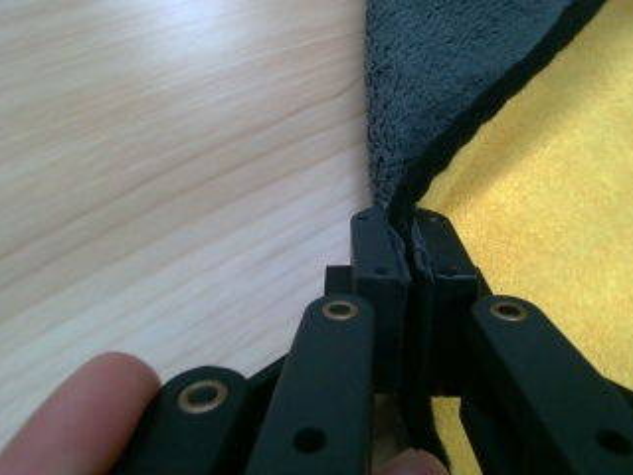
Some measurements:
How far away from the viewer does the point at x=38, y=382 sit in m?
Roughly 0.104 m.
the point at x=505, y=165 further than 0.2 m from cam
(Y/N)
N.
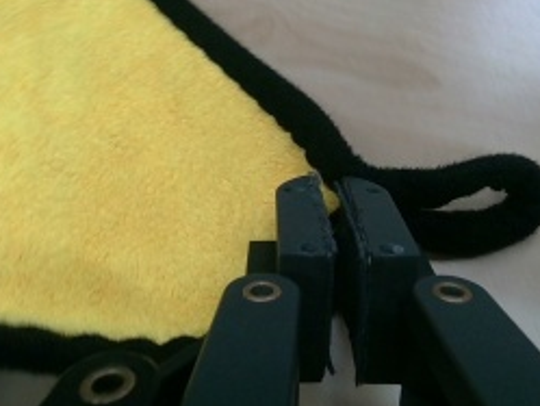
How far away from the viewer does the point at x=296, y=42 sit in m?
Roughly 0.147 m.
the point at x=233, y=313 further than 0.1 m from cam
(Y/N)
N.
